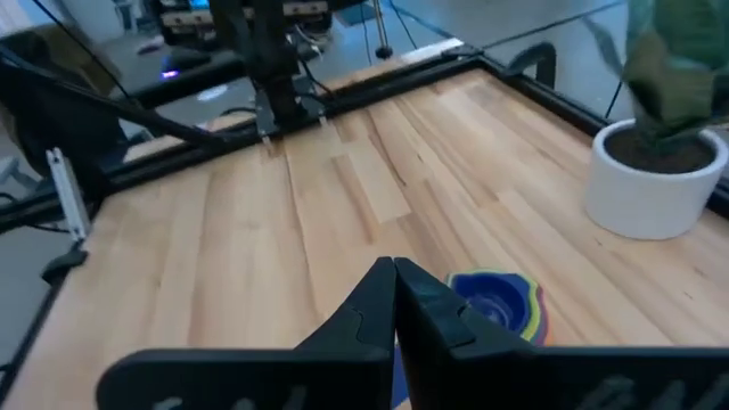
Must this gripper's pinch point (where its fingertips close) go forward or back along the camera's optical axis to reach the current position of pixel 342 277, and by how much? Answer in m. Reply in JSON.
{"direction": "forward", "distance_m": 0.283}

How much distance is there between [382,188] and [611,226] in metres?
0.257

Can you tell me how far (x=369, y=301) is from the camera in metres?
0.076

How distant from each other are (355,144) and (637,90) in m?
0.384

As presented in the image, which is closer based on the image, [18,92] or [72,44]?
[18,92]

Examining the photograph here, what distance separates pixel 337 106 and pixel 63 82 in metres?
0.417

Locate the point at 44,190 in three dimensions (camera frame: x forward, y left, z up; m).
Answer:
(0.687, 0.594, 0.032)

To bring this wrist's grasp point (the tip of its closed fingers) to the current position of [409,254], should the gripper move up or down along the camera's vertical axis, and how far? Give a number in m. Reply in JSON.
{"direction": "down", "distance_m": 0.031}

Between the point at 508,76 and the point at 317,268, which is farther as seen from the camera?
the point at 508,76

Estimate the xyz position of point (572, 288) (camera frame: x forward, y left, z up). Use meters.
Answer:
(0.325, -0.186, -0.071)

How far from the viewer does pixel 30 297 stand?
1.616ft

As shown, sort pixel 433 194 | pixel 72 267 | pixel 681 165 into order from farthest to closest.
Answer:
pixel 72 267 > pixel 433 194 > pixel 681 165

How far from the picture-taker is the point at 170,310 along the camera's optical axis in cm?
41.2

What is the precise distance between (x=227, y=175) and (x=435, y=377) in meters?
0.596

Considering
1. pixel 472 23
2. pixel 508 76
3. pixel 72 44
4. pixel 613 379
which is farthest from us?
pixel 472 23

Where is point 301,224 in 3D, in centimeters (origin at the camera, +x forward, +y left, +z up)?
(47.2, 7.7, -2.2)

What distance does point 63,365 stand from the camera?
38.8 cm

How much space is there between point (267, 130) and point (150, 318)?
35.8 centimetres

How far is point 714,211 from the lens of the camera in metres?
0.350

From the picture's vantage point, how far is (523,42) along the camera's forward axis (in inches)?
113.54

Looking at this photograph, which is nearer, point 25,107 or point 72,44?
point 25,107

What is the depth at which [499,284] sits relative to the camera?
265 mm

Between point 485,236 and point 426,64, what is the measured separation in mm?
456

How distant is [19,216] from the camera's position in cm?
64.2

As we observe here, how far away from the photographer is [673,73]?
23.1 centimetres

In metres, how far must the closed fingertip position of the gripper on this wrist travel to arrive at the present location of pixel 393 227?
0.323

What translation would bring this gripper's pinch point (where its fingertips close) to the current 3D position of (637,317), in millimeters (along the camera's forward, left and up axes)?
(186, -211, -69)
